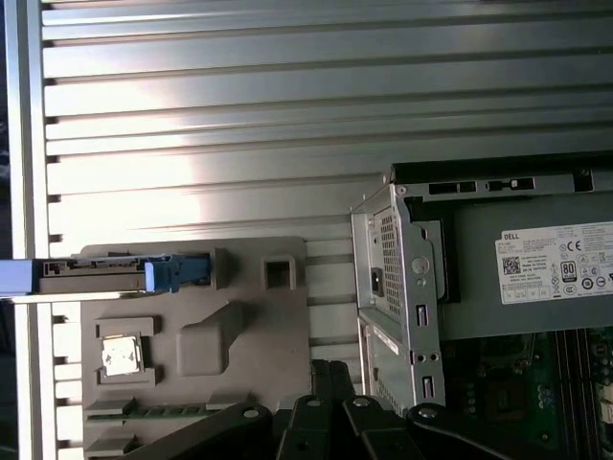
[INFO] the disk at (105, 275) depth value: 8.6 inches
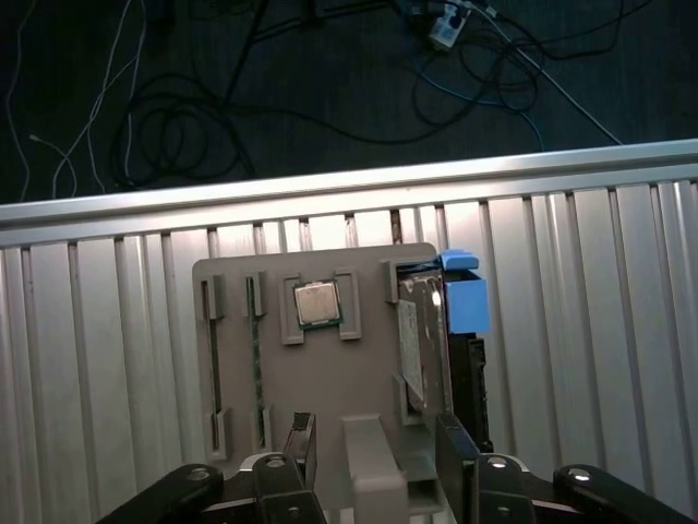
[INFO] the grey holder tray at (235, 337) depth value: 14.2 inches
